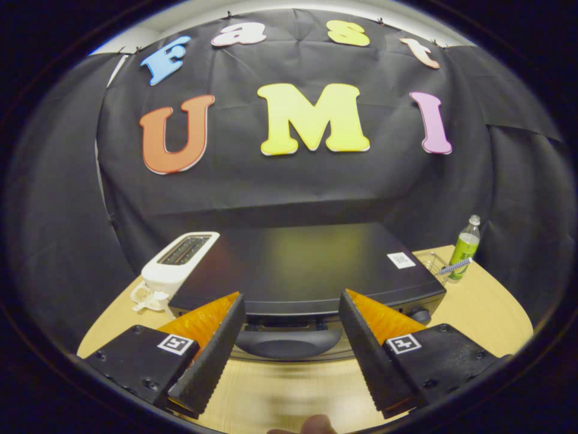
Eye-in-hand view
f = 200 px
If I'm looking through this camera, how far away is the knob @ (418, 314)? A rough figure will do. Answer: 15 centimetres, roughly.
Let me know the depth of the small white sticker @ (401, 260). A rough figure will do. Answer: Its depth is about 22 centimetres.
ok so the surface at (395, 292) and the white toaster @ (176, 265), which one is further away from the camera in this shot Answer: That would be the white toaster @ (176, 265).
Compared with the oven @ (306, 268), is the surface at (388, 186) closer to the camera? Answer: no
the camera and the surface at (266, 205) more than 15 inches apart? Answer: yes
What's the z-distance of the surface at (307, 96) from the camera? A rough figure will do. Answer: 53 centimetres.
